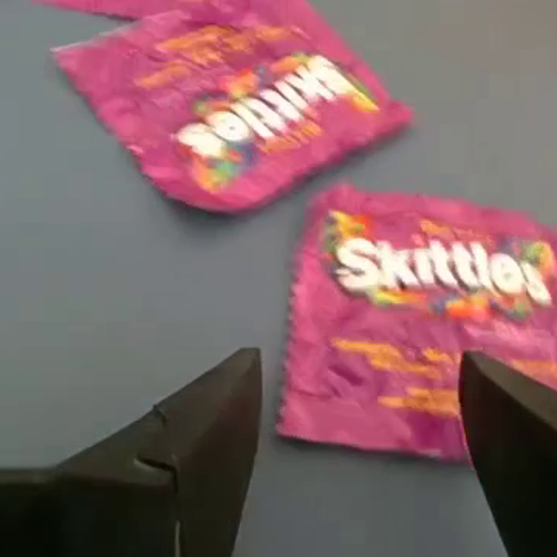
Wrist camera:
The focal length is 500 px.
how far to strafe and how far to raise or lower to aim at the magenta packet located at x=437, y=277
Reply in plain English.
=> The end effector points straight at the magenta packet located at x=437, y=277 after shifting 20 millimeters to the right and 10 millimeters up.
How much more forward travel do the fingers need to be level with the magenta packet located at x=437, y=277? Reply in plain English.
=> Along the gripper's pointing direction, the magenta packet located at x=437, y=277 lies ahead of the fingertips by 29 millimeters.
